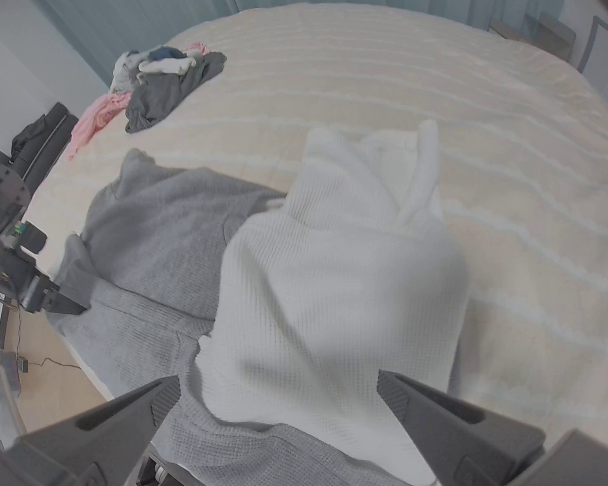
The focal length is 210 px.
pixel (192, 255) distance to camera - 20 centimeters
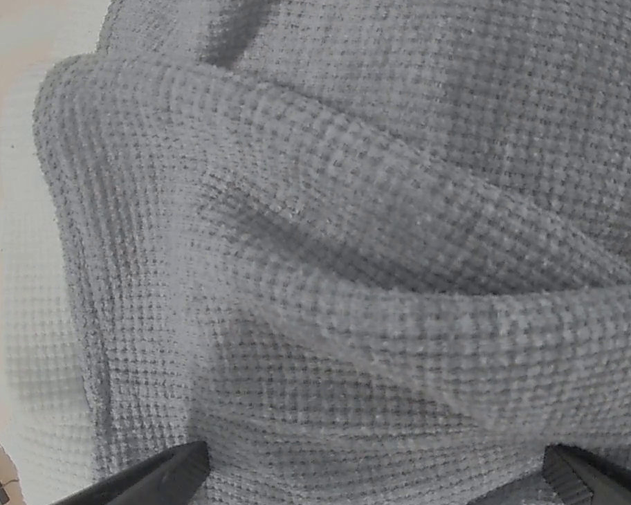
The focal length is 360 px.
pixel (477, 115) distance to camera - 7 centimeters
